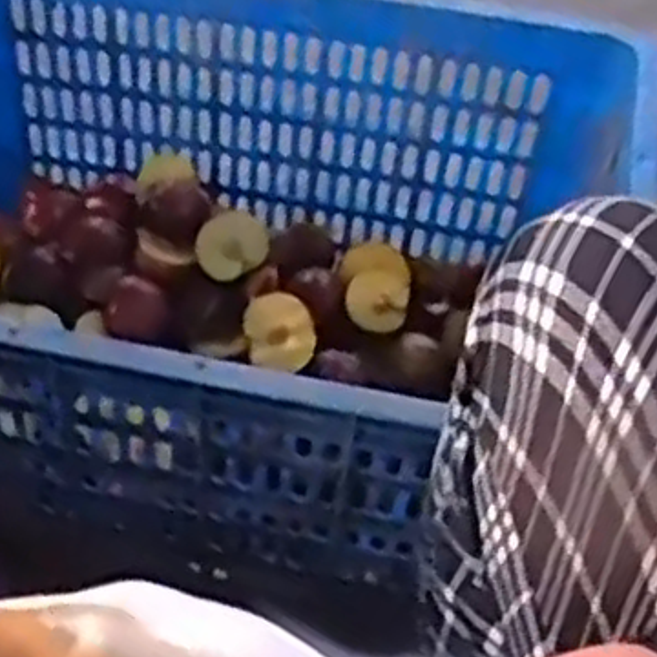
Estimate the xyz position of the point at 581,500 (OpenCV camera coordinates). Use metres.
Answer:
(0.093, 0.064, 0.452)

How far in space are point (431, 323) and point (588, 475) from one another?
22.02 inches

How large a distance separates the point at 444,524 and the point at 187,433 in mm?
201

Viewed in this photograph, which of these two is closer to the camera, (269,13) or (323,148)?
(269,13)

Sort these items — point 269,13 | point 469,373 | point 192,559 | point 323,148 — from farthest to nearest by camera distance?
point 323,148
point 269,13
point 192,559
point 469,373

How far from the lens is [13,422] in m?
0.71

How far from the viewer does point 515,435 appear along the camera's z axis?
1.540 feet

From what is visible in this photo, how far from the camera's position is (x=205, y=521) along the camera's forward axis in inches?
29.50

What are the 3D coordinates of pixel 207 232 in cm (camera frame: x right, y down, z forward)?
(-9.7, -7.6, 94.3)

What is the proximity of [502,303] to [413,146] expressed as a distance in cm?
48.1

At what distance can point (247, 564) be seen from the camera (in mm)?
781

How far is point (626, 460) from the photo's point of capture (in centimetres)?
44.5

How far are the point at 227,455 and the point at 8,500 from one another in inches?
7.79

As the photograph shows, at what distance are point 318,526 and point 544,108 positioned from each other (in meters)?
0.36

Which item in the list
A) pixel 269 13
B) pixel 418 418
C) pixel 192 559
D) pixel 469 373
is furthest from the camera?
pixel 269 13

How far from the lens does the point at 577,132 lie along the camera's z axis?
0.93 m

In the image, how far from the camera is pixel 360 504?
2.319ft

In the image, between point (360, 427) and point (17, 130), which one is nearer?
point (360, 427)

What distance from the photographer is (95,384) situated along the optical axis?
0.65 m

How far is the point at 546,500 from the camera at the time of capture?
1.501 feet

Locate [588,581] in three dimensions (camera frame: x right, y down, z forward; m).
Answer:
(0.094, 0.093, 0.447)

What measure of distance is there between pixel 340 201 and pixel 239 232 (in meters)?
0.10
